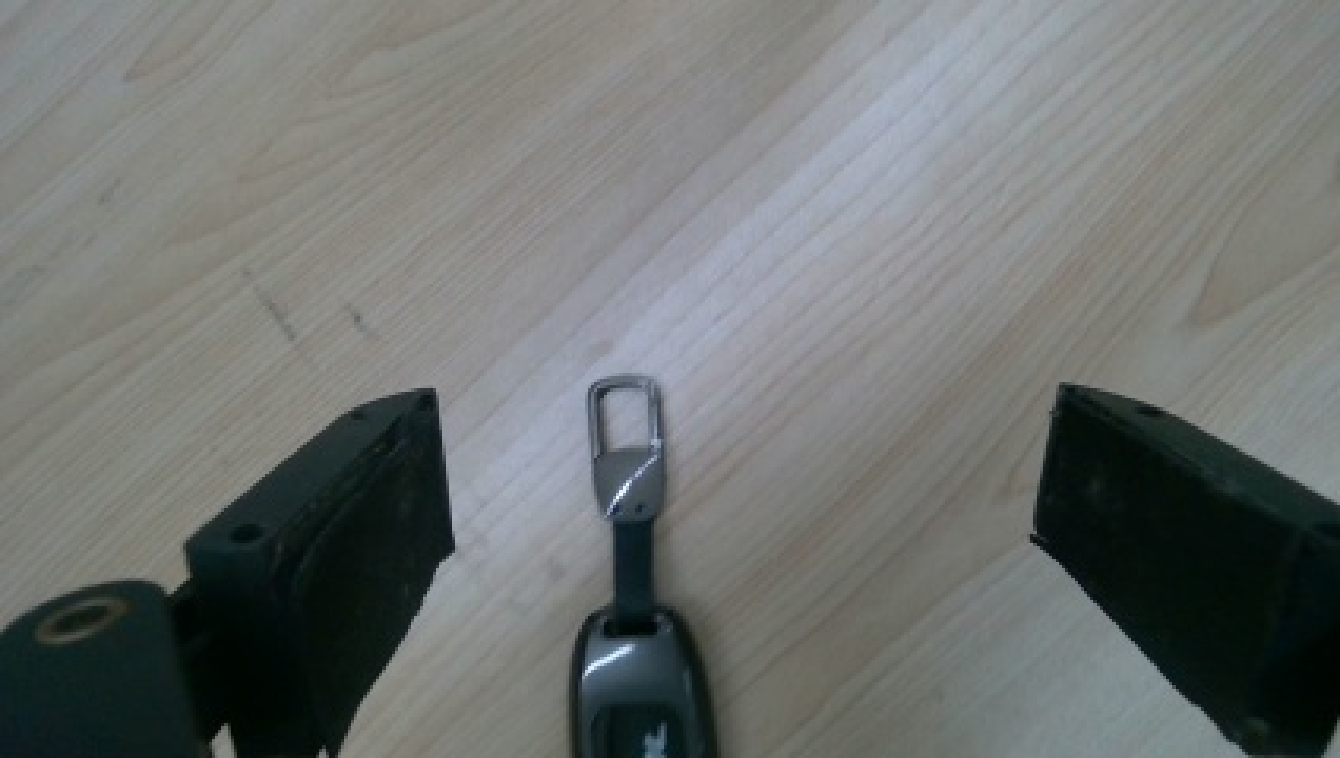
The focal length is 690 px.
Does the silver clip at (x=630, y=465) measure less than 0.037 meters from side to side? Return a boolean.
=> True
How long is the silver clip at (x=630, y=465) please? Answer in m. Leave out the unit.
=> 0.043
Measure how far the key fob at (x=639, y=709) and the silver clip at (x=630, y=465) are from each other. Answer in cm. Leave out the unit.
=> 6.6
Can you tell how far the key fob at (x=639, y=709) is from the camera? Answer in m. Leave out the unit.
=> 0.185
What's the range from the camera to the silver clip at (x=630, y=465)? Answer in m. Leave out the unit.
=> 0.199
